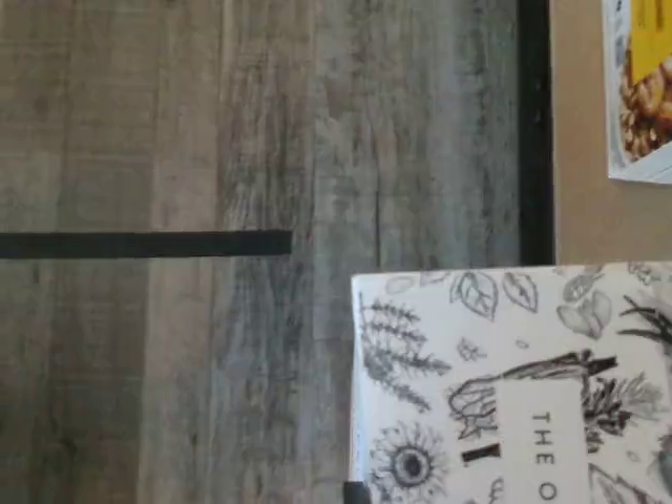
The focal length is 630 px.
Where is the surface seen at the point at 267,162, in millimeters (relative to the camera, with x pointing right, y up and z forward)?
(-58, 75, 470)

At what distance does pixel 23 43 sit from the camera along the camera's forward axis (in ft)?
1.568

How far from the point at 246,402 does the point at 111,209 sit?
0.558ft

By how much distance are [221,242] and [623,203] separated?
0.893ft

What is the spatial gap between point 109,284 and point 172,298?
46mm

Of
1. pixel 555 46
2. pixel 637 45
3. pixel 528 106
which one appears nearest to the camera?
pixel 637 45

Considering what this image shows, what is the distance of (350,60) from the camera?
1.585 ft

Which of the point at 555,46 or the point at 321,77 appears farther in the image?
the point at 321,77

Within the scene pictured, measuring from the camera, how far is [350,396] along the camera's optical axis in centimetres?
44.8

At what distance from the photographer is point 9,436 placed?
43.7 cm

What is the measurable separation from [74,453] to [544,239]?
1.150ft

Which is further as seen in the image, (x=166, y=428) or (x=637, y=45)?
(x=166, y=428)

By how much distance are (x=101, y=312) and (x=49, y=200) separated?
0.298 ft

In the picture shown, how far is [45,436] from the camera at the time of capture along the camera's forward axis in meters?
0.438

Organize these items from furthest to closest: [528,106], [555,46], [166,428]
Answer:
[528,106]
[166,428]
[555,46]

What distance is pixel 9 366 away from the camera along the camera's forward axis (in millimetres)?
444

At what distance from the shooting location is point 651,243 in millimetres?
393

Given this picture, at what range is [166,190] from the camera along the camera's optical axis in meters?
0.465

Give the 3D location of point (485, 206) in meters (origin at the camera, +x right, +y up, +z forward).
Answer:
(0.105, 0.043, 0.471)

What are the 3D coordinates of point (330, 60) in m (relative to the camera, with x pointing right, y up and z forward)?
(-0.011, 0.154, 0.483)

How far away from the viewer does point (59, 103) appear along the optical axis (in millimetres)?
472

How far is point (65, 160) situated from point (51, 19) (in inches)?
4.39
